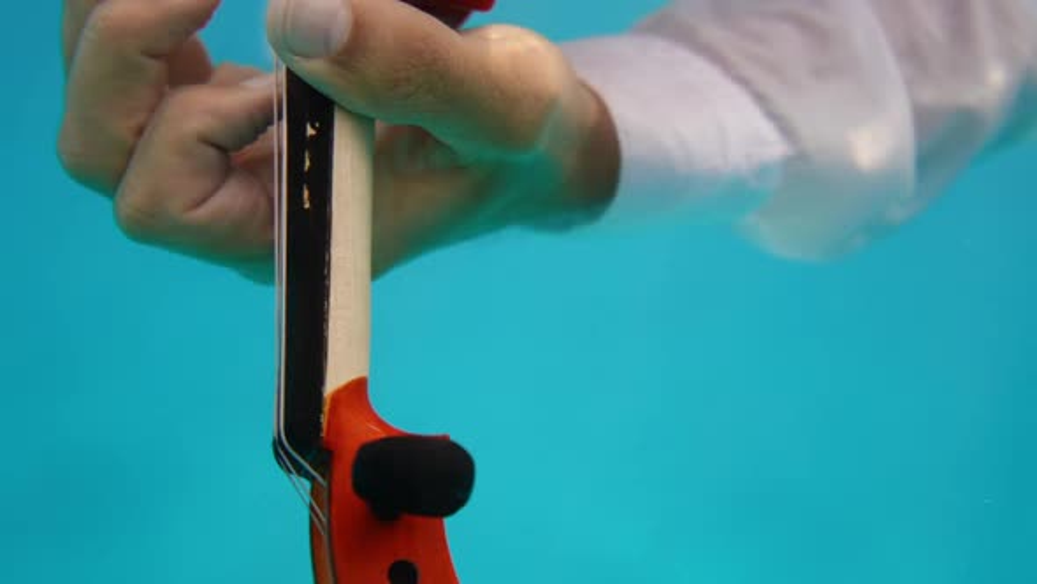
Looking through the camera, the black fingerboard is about 335 mm away.
